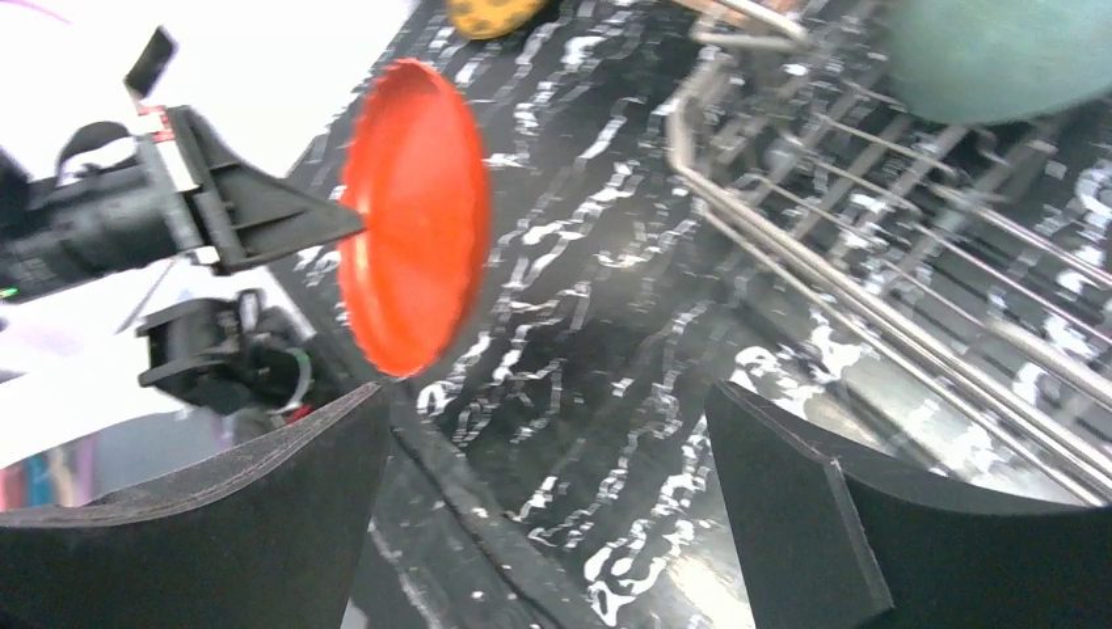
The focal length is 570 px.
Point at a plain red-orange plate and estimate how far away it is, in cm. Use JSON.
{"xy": [415, 171], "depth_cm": 34.1}
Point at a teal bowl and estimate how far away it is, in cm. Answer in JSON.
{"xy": [998, 62], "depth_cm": 27.4}
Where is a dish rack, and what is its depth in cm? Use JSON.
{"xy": [863, 195], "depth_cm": 39.4}
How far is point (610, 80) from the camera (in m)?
0.52
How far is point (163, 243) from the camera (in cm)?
33.7
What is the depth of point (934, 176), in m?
0.38
